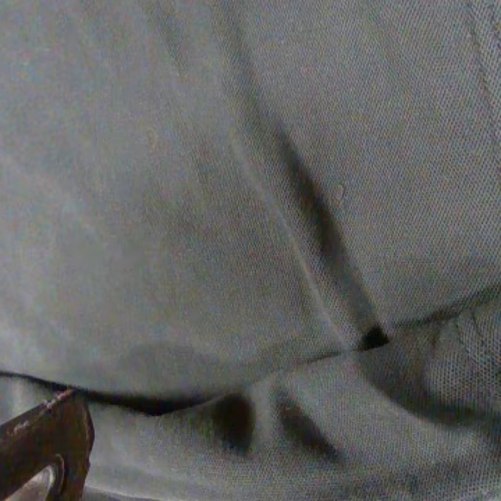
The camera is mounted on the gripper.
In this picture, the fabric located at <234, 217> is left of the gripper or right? Aligning the TCP with the fabric located at <234, 217> requires a shift to the left.
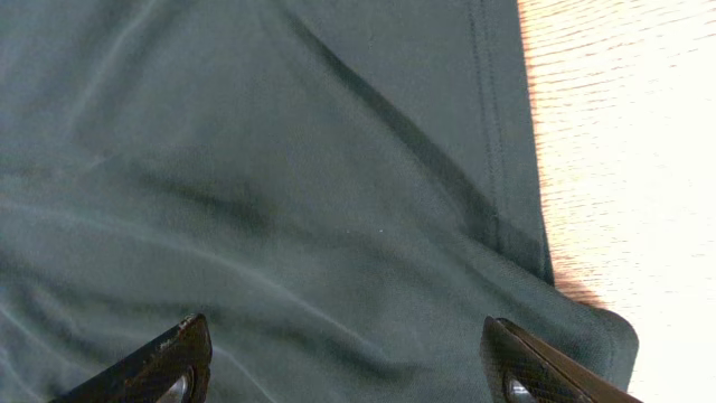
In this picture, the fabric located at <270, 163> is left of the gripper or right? Aligning the TCP with the fabric requires a shift to the left.
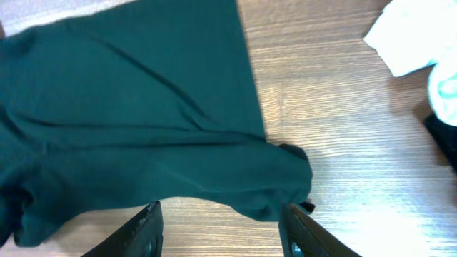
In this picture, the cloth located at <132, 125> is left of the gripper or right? Aligning the TCP with the cloth located at <132, 125> requires a shift to the left.
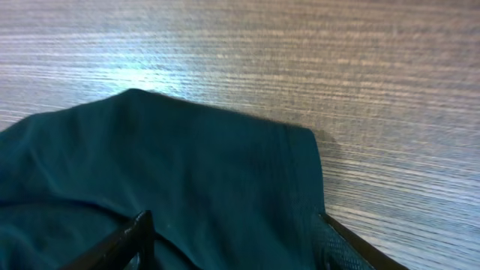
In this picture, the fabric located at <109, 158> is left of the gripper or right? Aligning the TCP with the fabric requires a shift to the left.
